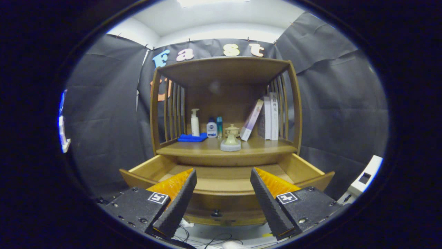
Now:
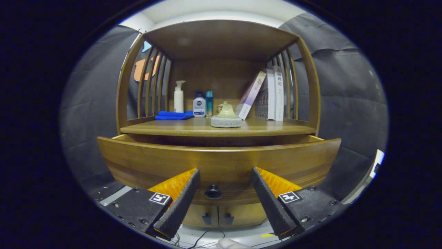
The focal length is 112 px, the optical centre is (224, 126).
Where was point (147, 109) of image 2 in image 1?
[172, 133]
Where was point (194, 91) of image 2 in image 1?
[207, 116]
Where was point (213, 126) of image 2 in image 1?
[221, 150]
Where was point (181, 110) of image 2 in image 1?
[197, 134]
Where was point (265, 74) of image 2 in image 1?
[262, 102]
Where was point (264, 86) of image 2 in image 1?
[262, 112]
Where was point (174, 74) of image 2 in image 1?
[189, 99]
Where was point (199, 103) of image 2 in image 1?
[211, 127]
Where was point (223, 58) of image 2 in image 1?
[229, 85]
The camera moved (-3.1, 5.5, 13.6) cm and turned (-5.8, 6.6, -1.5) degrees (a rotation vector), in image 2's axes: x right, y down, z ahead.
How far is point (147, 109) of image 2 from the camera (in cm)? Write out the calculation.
In image 1: (172, 133)
Lens distortion: too large to triangulate
Estimated depth ≈ 33.9 cm
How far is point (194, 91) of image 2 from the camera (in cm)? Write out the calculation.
In image 1: (207, 116)
Lens distortion: too large to triangulate
Estimated depth ≈ 52.9 cm
